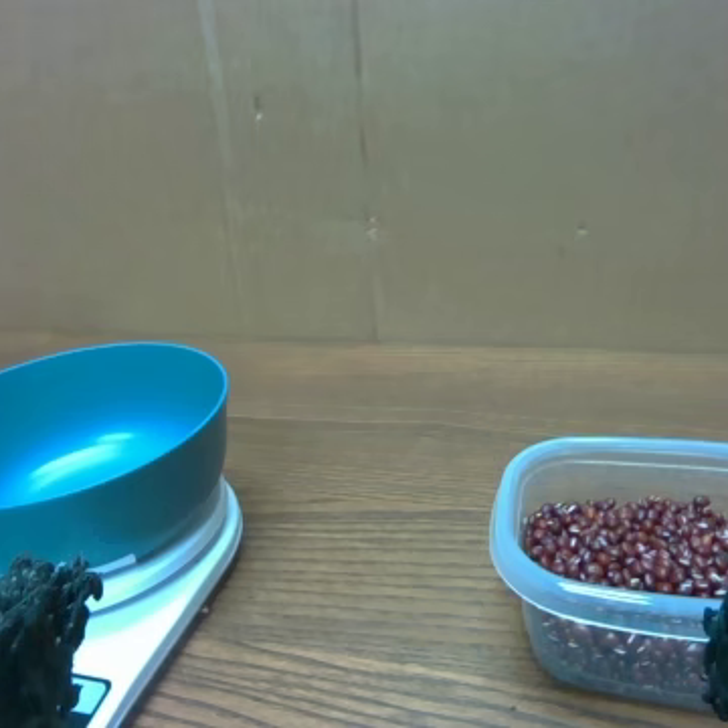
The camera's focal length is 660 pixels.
(1) fingers to the bowl at pixel [55, 466] how far
Write numbers in words.
Solution: Thirty-seven centimetres
(2) fingers to the scale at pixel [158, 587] how far
Write numbers in words.
Solution: Twenty-seven centimetres
